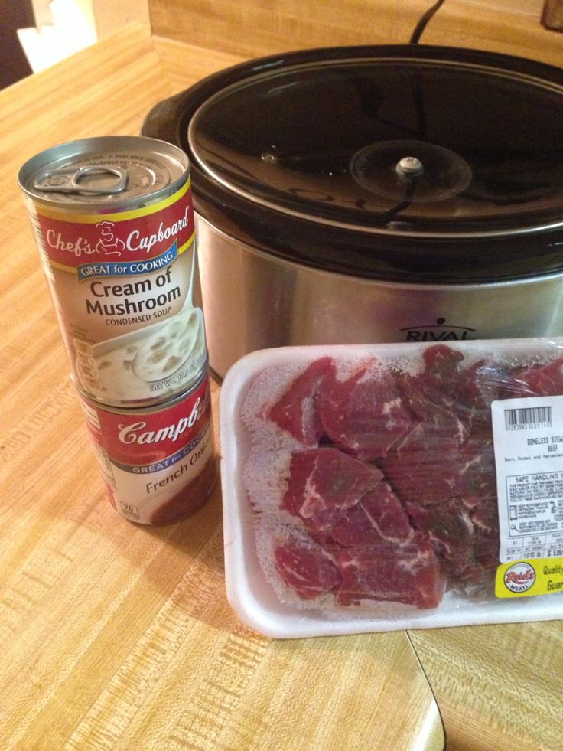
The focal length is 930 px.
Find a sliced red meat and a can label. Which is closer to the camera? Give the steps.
Sliced red meat: pixel (392, 574), depth ≈ 41.8 cm
Can label: pixel (126, 297), depth ≈ 37.7 cm
Compare the depths: 37.7 < 41.8
Answer: can label
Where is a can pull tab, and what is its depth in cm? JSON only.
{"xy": [78, 182], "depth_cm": 38.3}
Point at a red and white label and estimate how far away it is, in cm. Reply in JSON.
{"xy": [156, 456], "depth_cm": 43.0}
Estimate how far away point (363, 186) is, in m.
0.468
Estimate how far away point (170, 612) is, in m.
0.430
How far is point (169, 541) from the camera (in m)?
0.460
